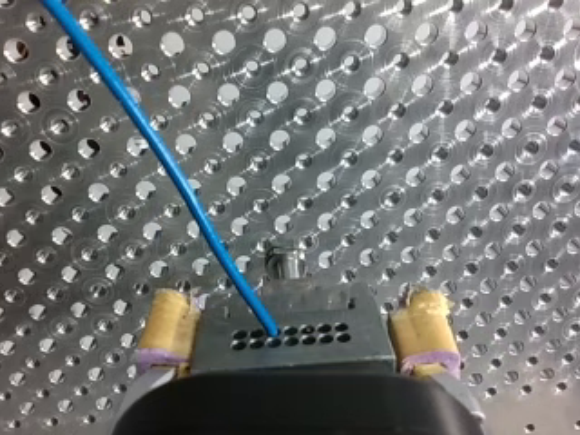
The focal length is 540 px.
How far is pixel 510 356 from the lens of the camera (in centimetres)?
29.1

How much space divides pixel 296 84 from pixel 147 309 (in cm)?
12.9

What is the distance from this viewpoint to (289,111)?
228mm

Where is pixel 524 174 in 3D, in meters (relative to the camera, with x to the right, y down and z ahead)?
(0.106, -0.019, 0.247)

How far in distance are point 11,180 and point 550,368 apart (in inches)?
11.22

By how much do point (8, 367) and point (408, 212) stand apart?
0.213 m

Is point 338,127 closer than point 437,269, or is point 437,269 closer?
point 338,127

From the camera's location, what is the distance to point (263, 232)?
25.2 cm

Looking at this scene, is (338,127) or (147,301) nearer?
(338,127)

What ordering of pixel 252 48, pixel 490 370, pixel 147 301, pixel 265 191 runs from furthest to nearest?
pixel 490 370 > pixel 147 301 > pixel 265 191 > pixel 252 48

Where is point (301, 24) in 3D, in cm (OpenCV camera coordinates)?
(0.5, -7.5, 21.4)

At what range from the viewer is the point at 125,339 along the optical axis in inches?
10.81

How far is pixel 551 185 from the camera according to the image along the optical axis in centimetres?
24.9

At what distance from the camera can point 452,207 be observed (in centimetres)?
25.2

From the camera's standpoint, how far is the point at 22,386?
28.1cm

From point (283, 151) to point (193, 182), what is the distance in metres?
0.042

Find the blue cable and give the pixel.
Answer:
[169,171]

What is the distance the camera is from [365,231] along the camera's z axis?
0.833 feet
